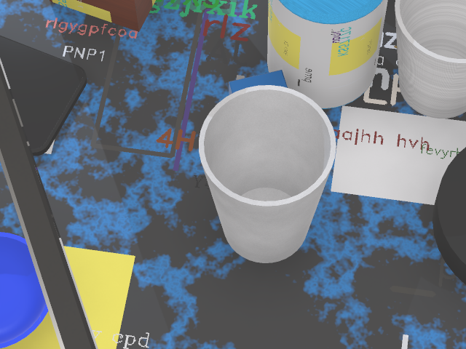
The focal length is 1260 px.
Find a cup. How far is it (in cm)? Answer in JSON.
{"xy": [266, 166], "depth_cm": 78.9}
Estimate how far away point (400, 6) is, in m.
0.780
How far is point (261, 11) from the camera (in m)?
0.876
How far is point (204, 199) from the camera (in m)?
0.811
